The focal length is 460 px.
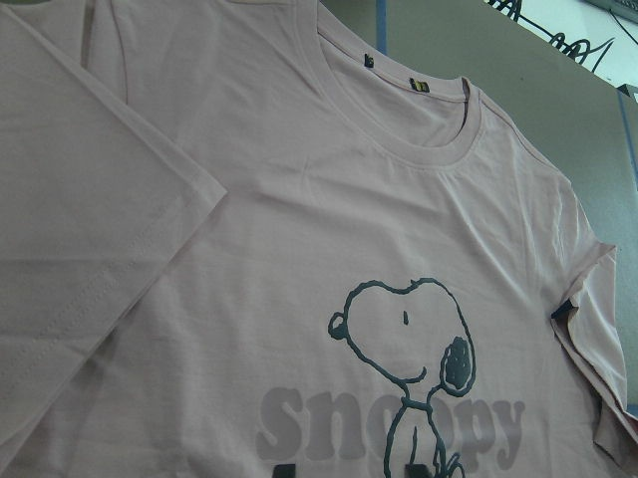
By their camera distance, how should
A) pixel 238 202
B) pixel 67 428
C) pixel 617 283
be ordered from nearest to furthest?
pixel 67 428
pixel 238 202
pixel 617 283

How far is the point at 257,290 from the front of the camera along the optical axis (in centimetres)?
25.3

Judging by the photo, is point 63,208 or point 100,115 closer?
point 63,208

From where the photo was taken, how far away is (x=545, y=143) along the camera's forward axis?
47.0 centimetres

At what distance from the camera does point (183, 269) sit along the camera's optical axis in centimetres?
23.4

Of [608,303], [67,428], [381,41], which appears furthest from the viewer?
[608,303]

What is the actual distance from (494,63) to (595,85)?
21.0cm

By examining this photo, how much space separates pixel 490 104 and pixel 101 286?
37.0 cm

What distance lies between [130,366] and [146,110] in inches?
5.23

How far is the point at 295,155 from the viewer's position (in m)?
0.292

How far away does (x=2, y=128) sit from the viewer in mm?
208

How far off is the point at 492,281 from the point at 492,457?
0.414 ft

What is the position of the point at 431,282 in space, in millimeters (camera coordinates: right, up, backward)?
(78, -29, -325)

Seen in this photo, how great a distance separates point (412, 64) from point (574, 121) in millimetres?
247

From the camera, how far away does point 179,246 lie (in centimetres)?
23.6

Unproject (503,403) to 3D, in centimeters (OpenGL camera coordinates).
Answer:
(13.1, -11.6, -33.0)

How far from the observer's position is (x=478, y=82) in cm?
43.5

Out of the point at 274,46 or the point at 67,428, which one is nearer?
the point at 67,428

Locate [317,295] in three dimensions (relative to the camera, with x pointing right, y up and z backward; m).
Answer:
(-0.001, -0.032, -0.273)

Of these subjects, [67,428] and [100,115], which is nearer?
[67,428]

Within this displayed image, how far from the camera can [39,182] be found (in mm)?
210

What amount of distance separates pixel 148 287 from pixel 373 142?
0.188 metres

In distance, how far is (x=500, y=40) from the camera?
479mm
